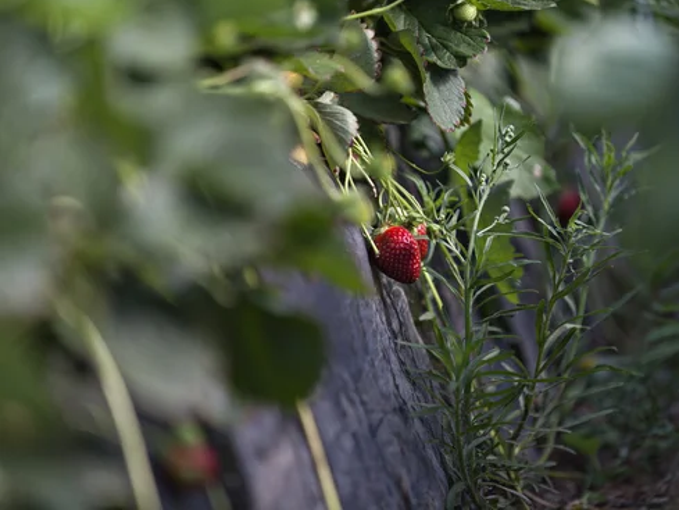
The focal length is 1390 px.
If I'm looking through this camera, how far away is point (x=79, y=363)? -> Estimated at 0.550 m.
For my depth test, please say which of the red strawberry in background at (x=399, y=255) and the blurred red berry at (x=192, y=464) is the farther object. -> That's the red strawberry in background.
does the strawberry leaf at (x=438, y=31) exceed 2 m in distance from the camera
True or false? -> false
how about point (x=221, y=282), is it farther than 0.23 m from the camera
True or false? -> true
How far into the scene is the thin stem at (x=388, y=6), counting from the camera? -> Maybe 0.789 m.
